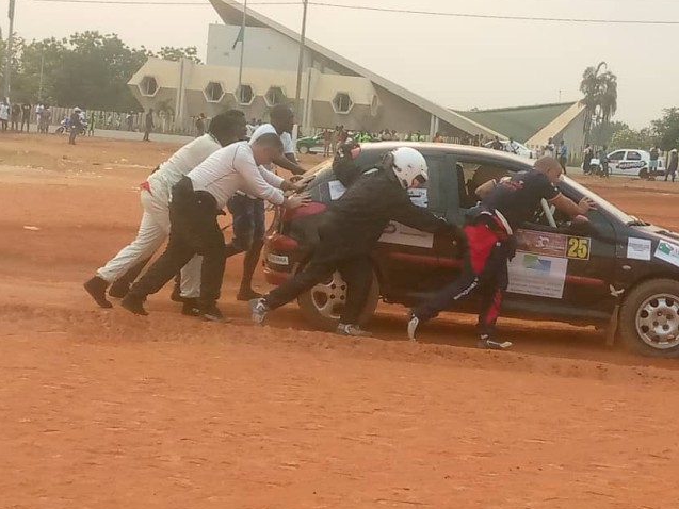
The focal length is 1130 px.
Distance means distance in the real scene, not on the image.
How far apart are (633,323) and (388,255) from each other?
2.11 m

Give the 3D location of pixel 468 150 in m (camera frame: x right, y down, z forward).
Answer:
(1.10, -0.89, 9.69)

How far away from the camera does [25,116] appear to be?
55.5 m

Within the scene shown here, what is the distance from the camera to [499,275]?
29.8ft

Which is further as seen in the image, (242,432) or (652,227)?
(652,227)

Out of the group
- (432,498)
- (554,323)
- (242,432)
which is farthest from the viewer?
(554,323)

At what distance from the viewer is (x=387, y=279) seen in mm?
9560

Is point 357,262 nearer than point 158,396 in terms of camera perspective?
No

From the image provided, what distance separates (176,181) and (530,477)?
5052mm

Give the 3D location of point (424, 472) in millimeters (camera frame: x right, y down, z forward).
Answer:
(419, 1071, 5535)

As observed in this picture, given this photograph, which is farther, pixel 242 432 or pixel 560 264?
pixel 560 264

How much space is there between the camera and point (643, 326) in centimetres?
931

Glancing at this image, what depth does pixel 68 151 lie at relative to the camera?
39.7 metres

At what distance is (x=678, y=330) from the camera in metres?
9.29

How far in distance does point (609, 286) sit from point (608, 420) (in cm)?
256

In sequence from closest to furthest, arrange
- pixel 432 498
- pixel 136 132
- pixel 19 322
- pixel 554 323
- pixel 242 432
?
pixel 432 498, pixel 242 432, pixel 19 322, pixel 554 323, pixel 136 132

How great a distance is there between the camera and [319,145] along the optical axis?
5712 centimetres

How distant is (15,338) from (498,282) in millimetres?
3744

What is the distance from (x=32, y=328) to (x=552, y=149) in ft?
133

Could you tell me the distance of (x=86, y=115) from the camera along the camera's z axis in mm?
65000

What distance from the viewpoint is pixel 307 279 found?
9.15 m

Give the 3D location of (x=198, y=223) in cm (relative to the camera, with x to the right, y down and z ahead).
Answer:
(-113, -25, 915)

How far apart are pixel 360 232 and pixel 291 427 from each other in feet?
10.3
